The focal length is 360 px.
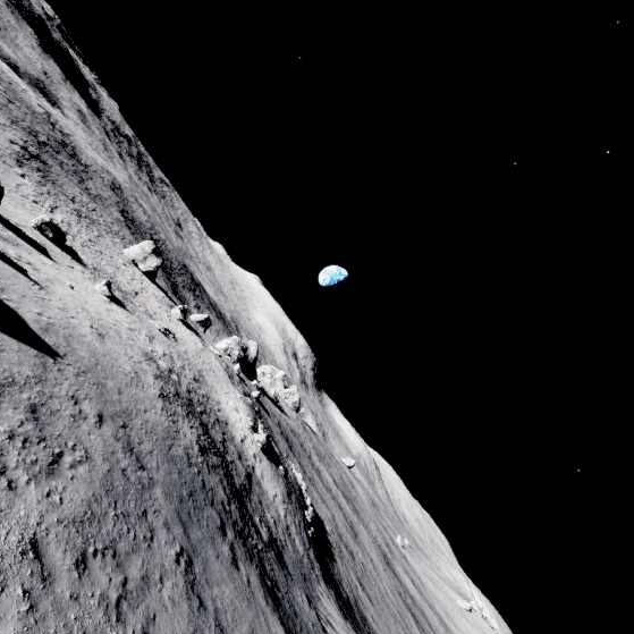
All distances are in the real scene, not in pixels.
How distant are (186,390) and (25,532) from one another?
65.5 ft

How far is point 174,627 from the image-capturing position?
26.6 feet

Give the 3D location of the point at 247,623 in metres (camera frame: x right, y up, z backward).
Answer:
(-2.11, -9.27, -11.18)

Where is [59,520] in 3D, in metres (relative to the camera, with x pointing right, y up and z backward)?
(-5.24, -4.12, -7.47)

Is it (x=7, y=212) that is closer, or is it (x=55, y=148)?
(x=7, y=212)

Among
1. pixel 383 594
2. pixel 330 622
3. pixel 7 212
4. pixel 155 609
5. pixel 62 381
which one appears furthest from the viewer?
pixel 383 594

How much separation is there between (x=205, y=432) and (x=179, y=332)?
2566 cm

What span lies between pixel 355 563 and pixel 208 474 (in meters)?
44.0

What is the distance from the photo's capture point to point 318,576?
28192 mm

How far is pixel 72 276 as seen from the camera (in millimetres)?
27603

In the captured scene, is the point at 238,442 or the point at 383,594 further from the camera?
the point at 383,594

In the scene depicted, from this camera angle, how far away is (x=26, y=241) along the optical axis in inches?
1011

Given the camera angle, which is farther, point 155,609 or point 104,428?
point 104,428

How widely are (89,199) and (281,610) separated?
69295 mm

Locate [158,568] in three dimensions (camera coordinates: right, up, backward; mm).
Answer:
(-4003, -6318, -9251)

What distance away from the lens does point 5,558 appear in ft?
19.4

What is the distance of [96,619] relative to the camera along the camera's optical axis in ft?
21.7

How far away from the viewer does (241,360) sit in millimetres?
75554

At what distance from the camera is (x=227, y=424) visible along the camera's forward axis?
30.9 meters

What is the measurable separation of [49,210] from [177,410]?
121 ft

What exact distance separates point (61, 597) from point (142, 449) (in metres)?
7.10

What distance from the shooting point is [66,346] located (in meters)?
13.9

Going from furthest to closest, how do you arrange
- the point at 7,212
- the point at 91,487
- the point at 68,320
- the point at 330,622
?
the point at 7,212, the point at 330,622, the point at 68,320, the point at 91,487
